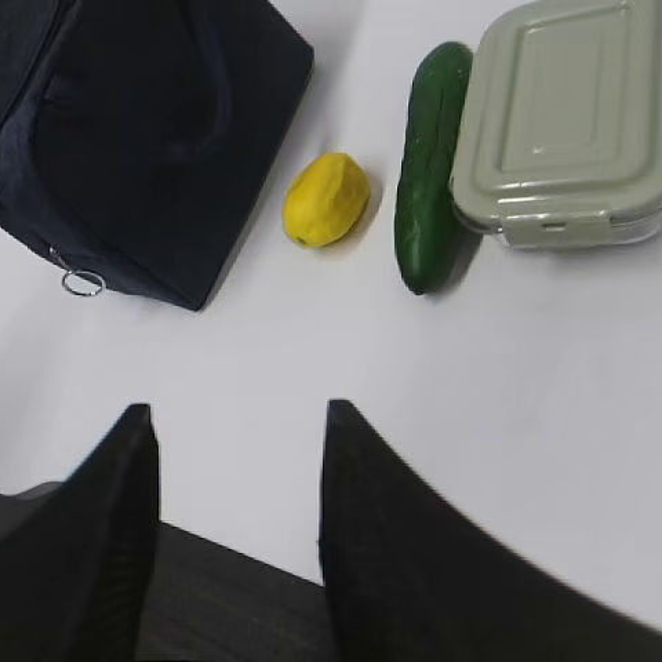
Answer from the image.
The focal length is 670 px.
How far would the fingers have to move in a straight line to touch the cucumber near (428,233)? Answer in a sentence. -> Right now, the cucumber is 283 millimetres from the gripper tips.
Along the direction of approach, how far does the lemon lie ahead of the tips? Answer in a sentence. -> The axial distance from the jaws to the lemon is 310 millimetres.
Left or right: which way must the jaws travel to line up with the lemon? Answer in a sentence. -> To reach the lemon, the hand has to go right.
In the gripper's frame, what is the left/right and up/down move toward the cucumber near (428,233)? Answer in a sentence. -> The alignment correction needed for the cucumber near (428,233) in the gripper's own frame is 112 millimetres to the right and 46 millimetres down.
